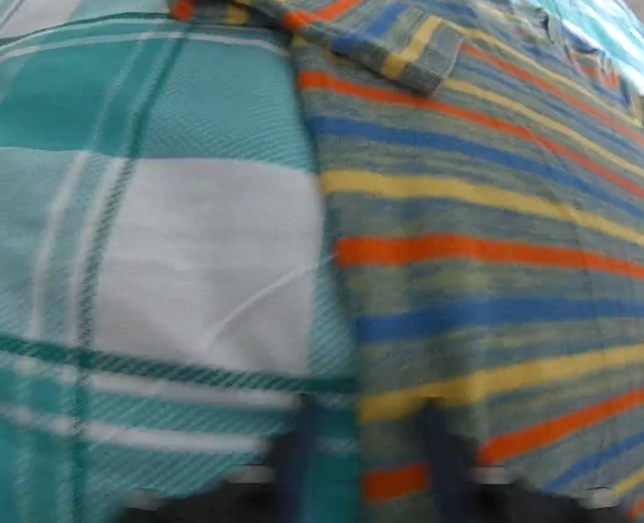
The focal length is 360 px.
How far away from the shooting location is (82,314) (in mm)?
99

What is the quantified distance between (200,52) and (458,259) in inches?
5.95

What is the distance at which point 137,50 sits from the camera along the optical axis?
140 millimetres

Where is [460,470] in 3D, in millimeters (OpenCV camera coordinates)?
(34, 52, 75)

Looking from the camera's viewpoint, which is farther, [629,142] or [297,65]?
[629,142]

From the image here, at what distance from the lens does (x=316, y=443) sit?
3.92 inches

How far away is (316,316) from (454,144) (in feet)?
0.35

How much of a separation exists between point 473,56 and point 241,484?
0.26 metres

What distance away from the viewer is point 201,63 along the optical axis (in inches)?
5.69

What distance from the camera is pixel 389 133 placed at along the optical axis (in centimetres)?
15.0

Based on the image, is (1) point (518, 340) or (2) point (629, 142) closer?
(1) point (518, 340)

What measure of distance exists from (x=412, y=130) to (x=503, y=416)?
0.13 m

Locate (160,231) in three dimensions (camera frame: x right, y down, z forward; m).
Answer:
(-0.056, -0.012, 0.116)

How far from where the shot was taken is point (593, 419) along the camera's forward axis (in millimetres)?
128

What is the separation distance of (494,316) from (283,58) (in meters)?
0.15

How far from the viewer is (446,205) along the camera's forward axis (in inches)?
5.61

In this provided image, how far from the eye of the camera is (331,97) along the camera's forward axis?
0.15m

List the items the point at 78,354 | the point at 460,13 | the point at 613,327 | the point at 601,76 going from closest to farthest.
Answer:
the point at 78,354 → the point at 613,327 → the point at 460,13 → the point at 601,76

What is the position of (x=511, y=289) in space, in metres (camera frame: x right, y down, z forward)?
(0.080, 0.010, 0.138)

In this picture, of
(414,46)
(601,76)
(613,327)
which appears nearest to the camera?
(613,327)

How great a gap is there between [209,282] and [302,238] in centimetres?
3.5

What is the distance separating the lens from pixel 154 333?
0.10 meters

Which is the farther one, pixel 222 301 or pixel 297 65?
pixel 297 65
